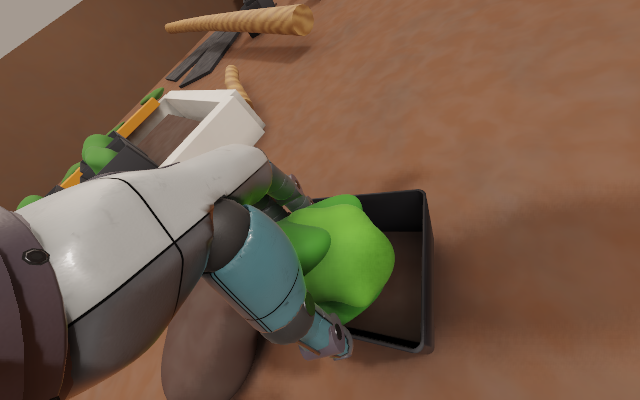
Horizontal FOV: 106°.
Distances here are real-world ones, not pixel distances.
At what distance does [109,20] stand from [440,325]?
402.4 centimetres

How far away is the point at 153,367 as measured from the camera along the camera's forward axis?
16.83 inches

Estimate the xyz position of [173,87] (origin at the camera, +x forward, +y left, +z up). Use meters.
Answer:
(1.897, 1.154, 0.886)

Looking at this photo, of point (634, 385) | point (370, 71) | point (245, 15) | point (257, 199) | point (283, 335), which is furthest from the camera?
point (245, 15)

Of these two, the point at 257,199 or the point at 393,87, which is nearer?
the point at 257,199

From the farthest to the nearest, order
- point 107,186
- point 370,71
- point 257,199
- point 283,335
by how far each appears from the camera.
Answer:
point 370,71, point 257,199, point 283,335, point 107,186

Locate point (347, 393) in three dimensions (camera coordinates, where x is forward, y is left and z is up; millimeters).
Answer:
(270, -31, -217)

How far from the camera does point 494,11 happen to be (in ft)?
1.672

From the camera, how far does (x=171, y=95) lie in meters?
1.041

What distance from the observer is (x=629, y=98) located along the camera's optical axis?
0.295 m

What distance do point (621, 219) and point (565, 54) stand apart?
0.945 ft

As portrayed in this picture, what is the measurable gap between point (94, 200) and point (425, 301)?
21.5 centimetres

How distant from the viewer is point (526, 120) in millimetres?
344

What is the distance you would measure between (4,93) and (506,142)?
12.256ft

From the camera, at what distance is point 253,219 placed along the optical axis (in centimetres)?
9.8

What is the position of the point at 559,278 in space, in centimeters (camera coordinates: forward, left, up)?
(23.8, -23.7, -7.8)

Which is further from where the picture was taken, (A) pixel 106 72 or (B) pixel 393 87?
(A) pixel 106 72

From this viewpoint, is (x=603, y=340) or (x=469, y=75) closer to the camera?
(x=603, y=340)

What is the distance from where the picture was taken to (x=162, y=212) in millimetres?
73

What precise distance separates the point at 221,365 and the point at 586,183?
49.2 centimetres

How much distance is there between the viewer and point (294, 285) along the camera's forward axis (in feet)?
0.359

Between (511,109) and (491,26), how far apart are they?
0.255 metres

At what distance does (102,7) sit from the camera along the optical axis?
8.523 feet
